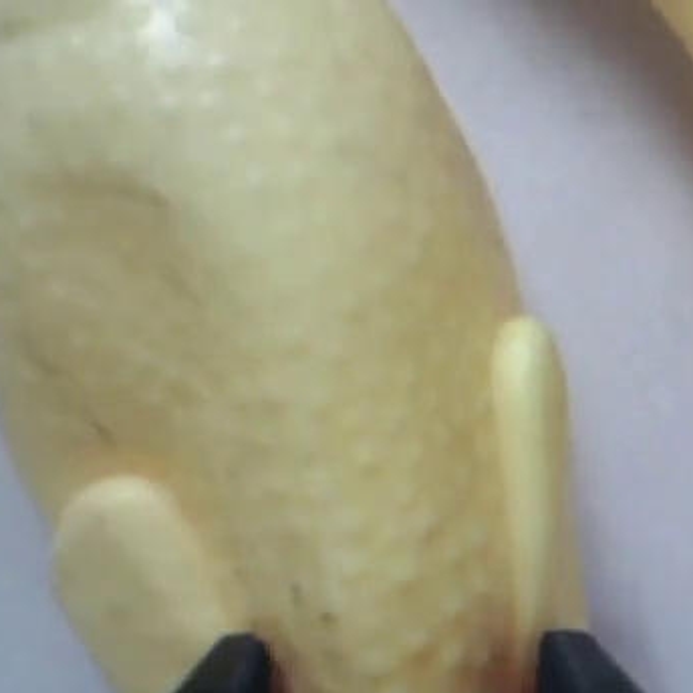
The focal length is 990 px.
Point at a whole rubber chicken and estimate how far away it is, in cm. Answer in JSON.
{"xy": [279, 393], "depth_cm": 10.8}
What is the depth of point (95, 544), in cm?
12.2
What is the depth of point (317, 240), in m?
0.107
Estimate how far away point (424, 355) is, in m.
0.112
